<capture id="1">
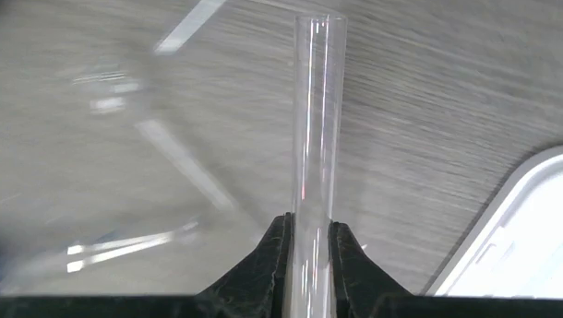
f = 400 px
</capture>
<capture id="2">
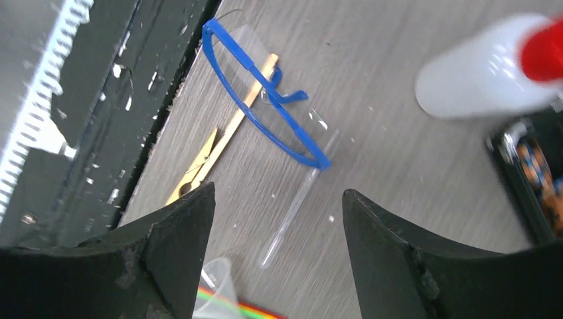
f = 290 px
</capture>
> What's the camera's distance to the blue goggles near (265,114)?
roughly 28.1 cm
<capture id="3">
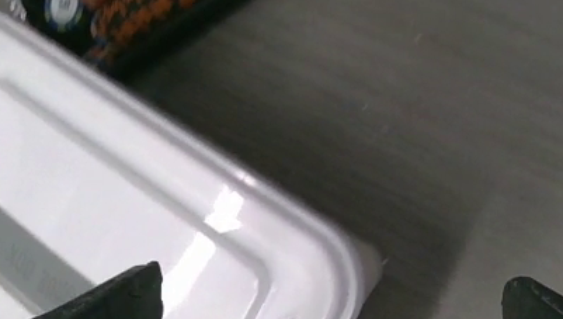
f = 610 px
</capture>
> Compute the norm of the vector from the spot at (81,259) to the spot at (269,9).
roughly 23.5 cm
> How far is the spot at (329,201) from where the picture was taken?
roughly 43.2 cm
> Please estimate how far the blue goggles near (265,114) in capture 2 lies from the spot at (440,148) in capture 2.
roughly 17.4 cm
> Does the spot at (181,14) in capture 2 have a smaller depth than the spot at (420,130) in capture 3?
yes
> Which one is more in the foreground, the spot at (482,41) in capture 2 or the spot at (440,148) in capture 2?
the spot at (482,41) in capture 2
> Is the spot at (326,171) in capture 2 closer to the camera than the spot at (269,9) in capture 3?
yes
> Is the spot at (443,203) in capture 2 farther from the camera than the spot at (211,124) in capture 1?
yes
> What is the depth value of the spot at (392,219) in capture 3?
roughly 41.1 cm
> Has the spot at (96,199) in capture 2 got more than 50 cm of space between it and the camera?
no
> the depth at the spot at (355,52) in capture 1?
roughly 19.3 cm
